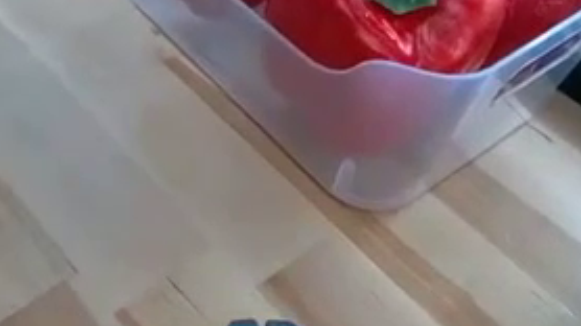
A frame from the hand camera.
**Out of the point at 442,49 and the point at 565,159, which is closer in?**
point at 442,49

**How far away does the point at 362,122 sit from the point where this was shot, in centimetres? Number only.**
23.6

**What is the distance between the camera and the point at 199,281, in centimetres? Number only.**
24.2

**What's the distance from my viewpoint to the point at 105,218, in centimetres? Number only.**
25.2

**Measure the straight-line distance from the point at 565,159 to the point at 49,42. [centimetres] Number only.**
23.4

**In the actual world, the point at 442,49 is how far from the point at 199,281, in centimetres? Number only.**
11.4

